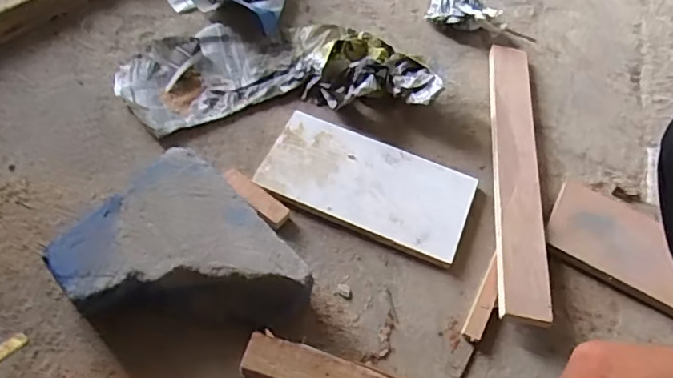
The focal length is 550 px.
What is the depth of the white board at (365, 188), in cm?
72.2
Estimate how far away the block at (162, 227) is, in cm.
60.2
